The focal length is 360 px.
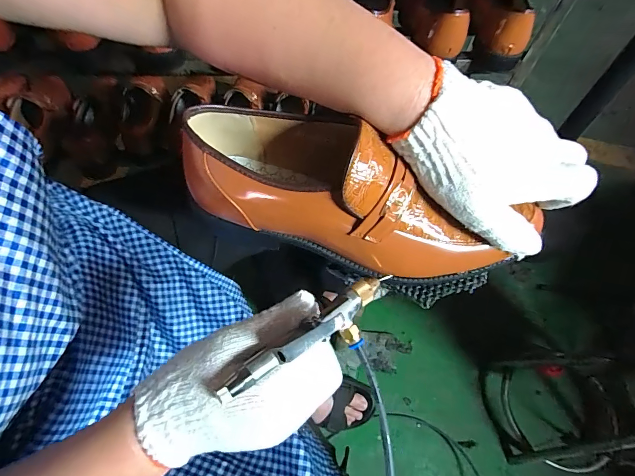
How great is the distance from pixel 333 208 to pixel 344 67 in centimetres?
8.4

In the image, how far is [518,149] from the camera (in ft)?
0.775

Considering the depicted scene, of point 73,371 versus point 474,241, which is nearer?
point 474,241

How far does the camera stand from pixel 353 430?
0.828 metres

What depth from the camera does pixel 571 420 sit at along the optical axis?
84.4 centimetres

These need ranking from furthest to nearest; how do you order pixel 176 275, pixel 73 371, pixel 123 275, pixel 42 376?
pixel 176 275 → pixel 123 275 → pixel 73 371 → pixel 42 376

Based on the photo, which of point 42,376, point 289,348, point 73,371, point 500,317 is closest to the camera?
point 289,348

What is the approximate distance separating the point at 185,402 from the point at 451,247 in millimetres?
212

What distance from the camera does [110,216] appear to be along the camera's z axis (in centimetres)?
46.4

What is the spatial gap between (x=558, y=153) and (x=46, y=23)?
340 millimetres

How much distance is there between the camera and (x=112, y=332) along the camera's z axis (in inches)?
15.57

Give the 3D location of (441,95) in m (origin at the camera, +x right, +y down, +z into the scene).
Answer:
(0.071, -0.081, 0.205)

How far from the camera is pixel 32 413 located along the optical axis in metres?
0.322

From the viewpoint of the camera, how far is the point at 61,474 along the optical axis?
21.3cm

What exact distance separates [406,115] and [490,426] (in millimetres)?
905

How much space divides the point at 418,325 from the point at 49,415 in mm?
816

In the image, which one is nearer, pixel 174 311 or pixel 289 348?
pixel 289 348

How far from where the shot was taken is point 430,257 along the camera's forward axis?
0.272m

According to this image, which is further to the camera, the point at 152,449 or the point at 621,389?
the point at 621,389

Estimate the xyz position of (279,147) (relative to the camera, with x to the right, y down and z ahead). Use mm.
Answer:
(-31, -73, 289)

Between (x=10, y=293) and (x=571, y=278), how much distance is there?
52.10 inches

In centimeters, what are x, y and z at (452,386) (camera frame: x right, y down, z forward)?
(32.9, 36.3, 88.2)

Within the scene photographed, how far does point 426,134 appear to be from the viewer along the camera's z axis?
0.211 meters
